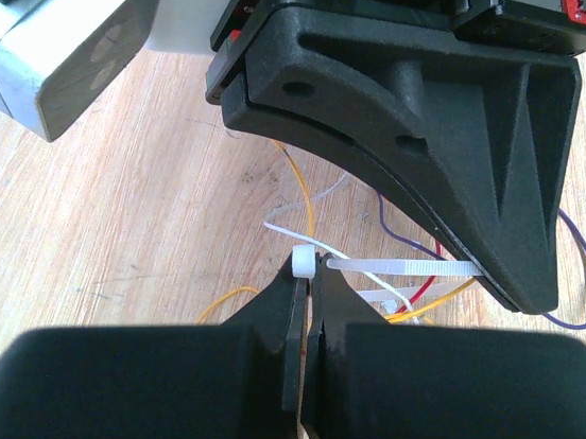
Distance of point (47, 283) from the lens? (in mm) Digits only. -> 326
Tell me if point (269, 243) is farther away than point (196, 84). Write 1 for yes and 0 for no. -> 0
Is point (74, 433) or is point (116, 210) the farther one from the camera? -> point (116, 210)
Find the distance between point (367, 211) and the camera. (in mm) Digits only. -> 242
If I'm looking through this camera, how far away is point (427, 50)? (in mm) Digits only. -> 97
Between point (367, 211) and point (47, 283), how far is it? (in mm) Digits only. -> 254
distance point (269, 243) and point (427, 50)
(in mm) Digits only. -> 179
